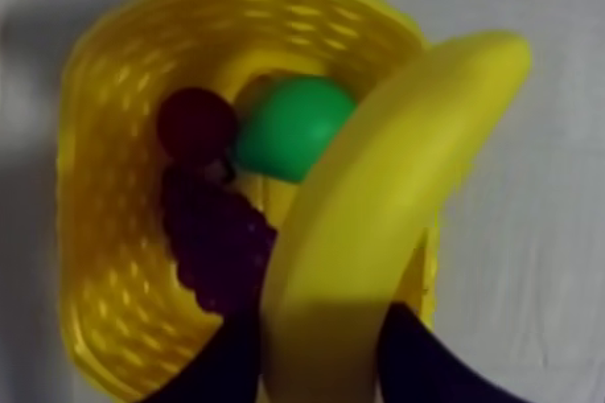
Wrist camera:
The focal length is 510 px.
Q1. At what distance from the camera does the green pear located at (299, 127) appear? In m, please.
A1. 0.288 metres

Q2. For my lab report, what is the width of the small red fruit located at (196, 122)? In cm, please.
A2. 5.2 centimetres

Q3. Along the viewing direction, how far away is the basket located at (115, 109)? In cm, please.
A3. 28.0 centimetres

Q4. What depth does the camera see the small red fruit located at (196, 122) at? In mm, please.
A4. 300 millimetres

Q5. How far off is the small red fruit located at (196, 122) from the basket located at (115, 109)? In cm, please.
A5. 4.9 centimetres

